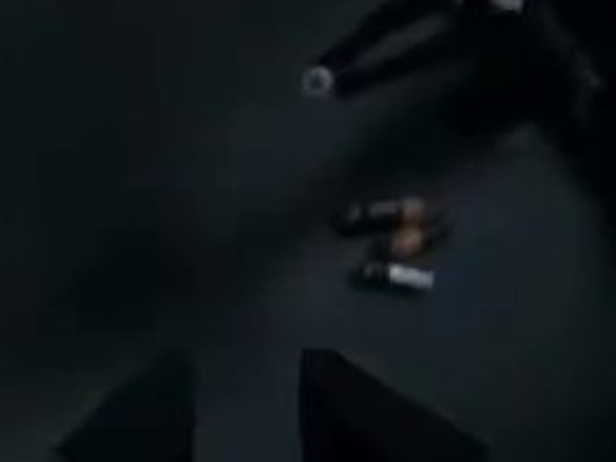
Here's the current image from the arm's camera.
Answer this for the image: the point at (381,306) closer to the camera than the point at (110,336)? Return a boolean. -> false
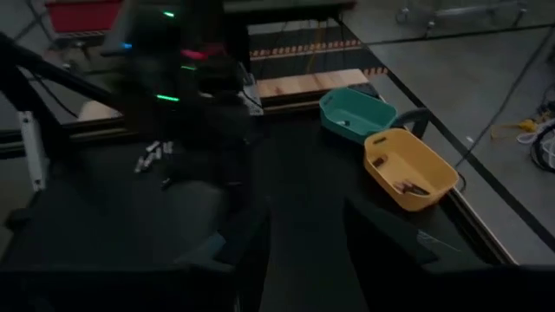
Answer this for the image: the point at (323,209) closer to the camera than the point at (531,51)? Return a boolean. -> true
